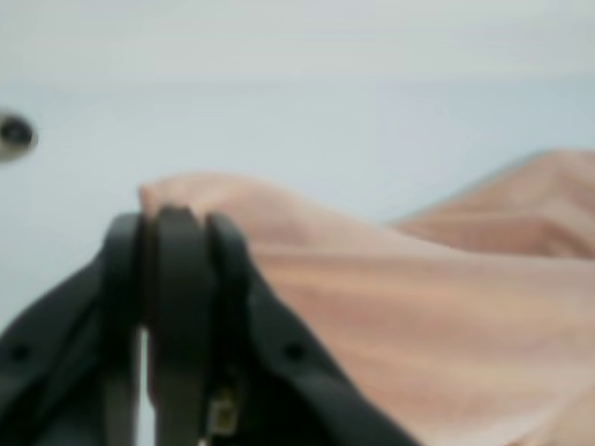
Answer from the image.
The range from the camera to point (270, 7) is 26 in.
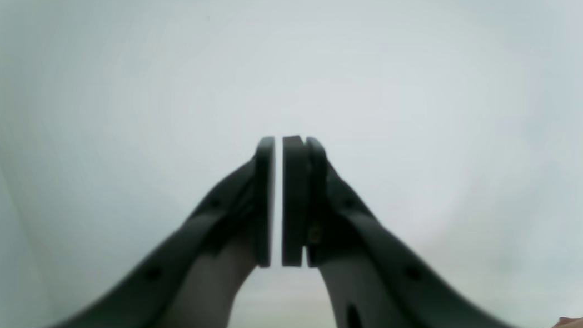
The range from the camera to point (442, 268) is 27 in.
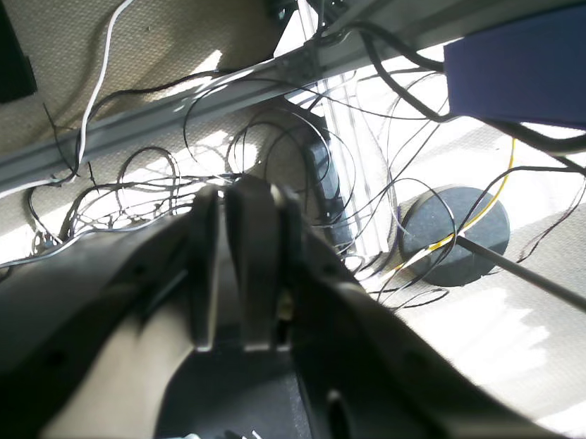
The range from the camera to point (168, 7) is 26 in.
